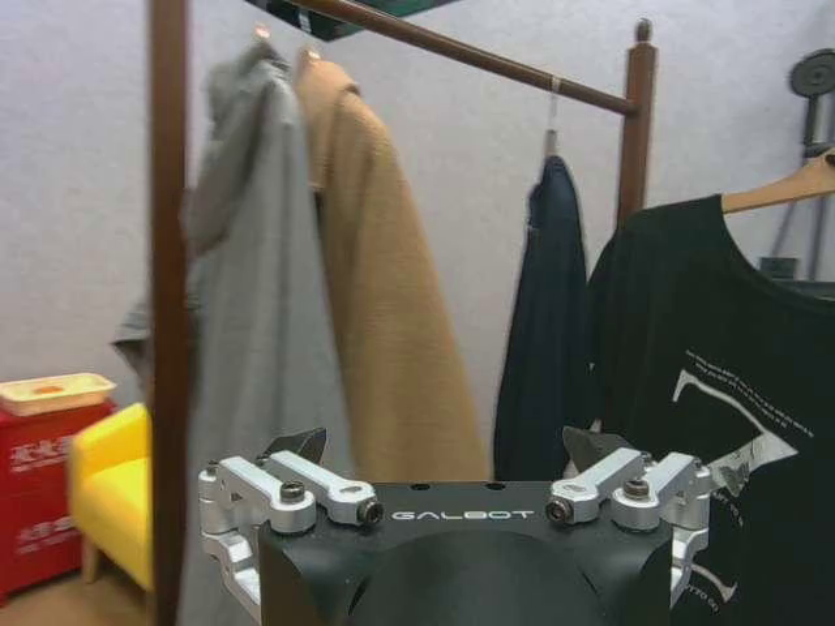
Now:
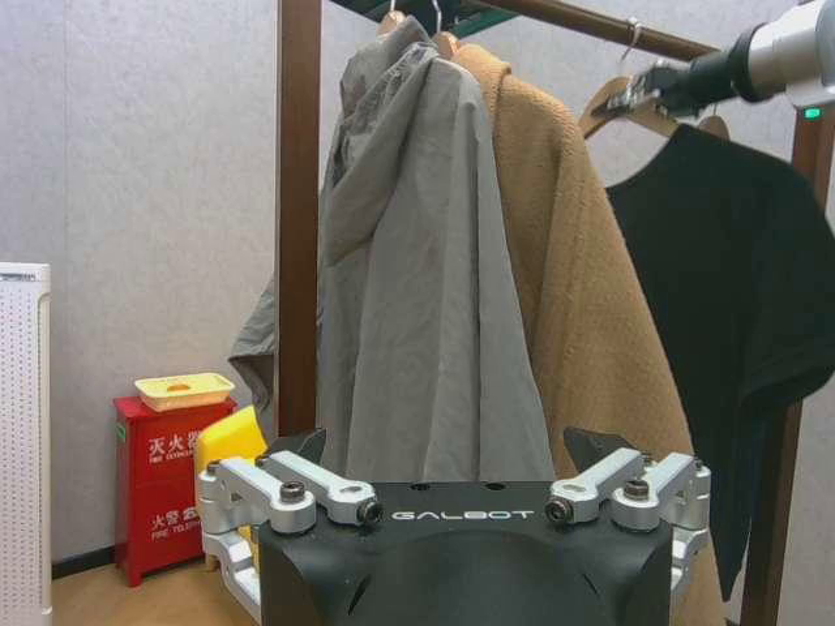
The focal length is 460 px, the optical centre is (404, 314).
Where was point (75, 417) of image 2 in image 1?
out of view
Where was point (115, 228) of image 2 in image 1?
out of view
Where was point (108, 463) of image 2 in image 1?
out of view
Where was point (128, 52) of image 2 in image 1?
out of view
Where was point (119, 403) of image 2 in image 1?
out of view
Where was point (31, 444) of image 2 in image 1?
out of view
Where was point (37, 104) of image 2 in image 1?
out of view
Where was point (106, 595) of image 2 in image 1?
out of view
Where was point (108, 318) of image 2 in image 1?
out of view
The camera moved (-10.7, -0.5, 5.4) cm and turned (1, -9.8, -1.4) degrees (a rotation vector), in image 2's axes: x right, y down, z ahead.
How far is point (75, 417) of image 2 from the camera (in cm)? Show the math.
In image 1: out of view, so can't triangulate
Depth by eye ≈ 137.4 cm
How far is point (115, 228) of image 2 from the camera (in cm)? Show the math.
In image 1: out of view, so can't triangulate
Depth by eye ≈ 142.5 cm
